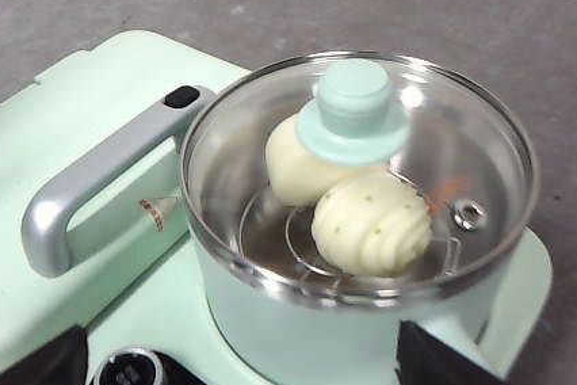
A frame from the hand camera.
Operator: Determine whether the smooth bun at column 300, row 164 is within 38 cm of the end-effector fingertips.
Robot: yes
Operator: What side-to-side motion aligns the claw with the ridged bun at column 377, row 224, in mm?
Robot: 62 mm right
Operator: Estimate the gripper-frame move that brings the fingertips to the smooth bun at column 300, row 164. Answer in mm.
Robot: 31 mm right / 26 mm down / 194 mm forward
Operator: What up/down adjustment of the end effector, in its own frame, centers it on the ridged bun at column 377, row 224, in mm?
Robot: 40 mm down
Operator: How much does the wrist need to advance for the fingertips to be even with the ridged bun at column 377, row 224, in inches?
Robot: 5.9 in
